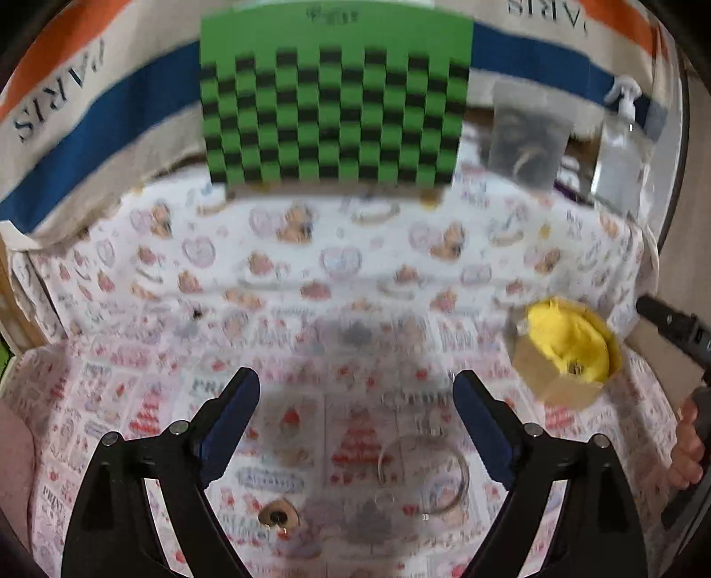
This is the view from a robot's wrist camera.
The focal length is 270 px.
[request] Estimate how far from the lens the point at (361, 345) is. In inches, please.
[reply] 9.5 inches
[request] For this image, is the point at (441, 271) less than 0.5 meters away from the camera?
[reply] Yes
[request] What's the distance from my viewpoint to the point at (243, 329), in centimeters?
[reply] 24.7 centimeters
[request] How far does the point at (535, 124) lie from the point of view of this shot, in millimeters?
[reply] 172 millimeters
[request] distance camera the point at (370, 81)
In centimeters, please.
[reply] 12.6 centimeters
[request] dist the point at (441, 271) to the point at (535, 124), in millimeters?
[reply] 177 millimeters
